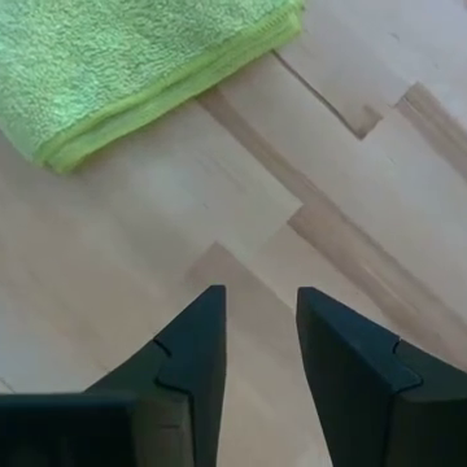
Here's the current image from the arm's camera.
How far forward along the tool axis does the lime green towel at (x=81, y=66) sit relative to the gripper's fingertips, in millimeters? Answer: 115
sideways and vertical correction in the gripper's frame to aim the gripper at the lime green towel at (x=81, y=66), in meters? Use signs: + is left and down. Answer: 0.082, -0.059
